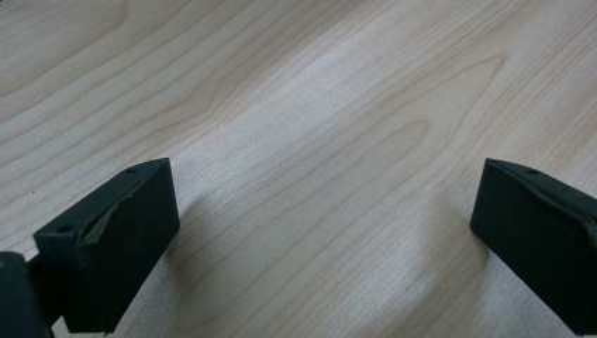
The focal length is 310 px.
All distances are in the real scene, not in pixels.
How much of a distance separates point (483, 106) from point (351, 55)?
37 millimetres

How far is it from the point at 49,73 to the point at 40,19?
0.023 m

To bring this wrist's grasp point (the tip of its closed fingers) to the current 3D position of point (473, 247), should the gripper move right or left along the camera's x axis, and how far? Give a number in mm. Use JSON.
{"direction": "right", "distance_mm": 27}

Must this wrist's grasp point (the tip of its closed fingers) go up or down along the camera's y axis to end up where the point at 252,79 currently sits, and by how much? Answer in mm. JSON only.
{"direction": "up", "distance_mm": 26}

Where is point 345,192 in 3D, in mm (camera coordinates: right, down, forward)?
(11, 5, 69)

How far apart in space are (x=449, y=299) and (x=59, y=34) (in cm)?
12.3

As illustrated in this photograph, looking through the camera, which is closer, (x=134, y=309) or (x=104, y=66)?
(x=134, y=309)

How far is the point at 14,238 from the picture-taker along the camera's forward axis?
65mm

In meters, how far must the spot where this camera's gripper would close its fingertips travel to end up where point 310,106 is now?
0.038

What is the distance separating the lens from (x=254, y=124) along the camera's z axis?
7.7 centimetres

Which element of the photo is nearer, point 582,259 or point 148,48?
point 582,259

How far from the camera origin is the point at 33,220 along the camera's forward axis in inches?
2.62

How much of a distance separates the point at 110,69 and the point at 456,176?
94mm

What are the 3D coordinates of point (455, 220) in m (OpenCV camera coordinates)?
(0.034, 0.011, 0.067)

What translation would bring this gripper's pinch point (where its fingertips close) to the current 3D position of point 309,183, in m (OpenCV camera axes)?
(-0.008, 0.001, -0.042)

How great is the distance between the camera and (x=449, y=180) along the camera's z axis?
70 millimetres

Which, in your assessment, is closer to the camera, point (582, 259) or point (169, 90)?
point (582, 259)

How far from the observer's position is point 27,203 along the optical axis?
0.224ft

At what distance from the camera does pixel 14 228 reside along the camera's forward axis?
0.217ft

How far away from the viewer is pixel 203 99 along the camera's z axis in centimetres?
8.0

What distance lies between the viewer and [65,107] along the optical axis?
79mm

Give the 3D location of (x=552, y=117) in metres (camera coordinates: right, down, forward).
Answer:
(0.065, -0.013, 0.078)

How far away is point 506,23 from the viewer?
0.299 feet

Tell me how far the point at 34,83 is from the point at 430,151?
0.105m

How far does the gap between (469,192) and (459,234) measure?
0.011 m

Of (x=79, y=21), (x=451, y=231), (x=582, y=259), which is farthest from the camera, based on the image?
(x=79, y=21)

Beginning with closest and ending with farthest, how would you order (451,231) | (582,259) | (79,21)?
(582,259) → (451,231) → (79,21)
